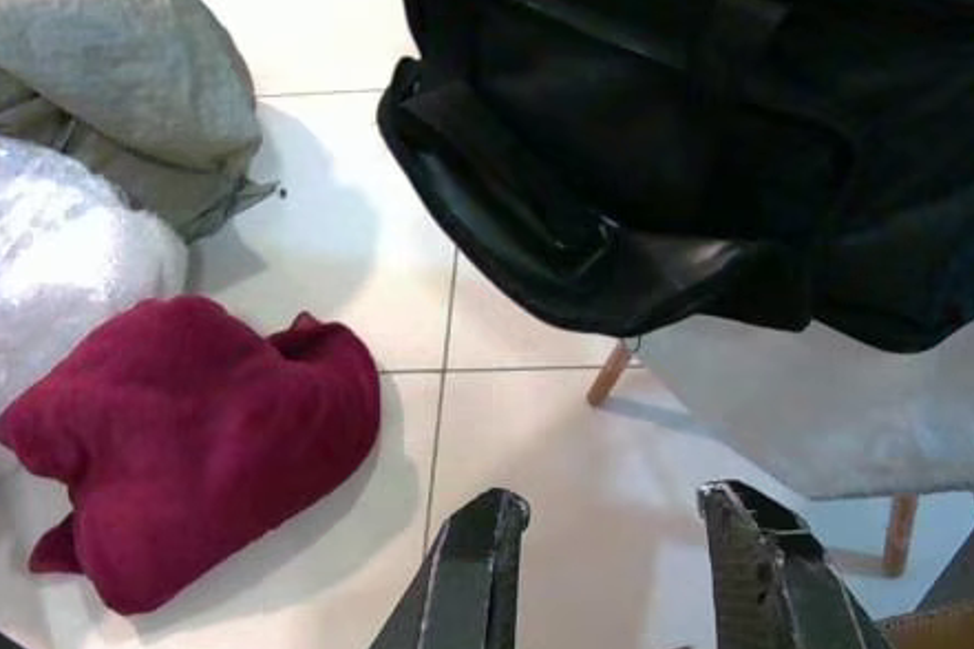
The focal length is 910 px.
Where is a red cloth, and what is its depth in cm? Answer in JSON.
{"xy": [195, 433], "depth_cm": 82.7}
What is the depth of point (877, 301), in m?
0.50
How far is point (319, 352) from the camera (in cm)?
97.8
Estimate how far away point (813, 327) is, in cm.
59.0
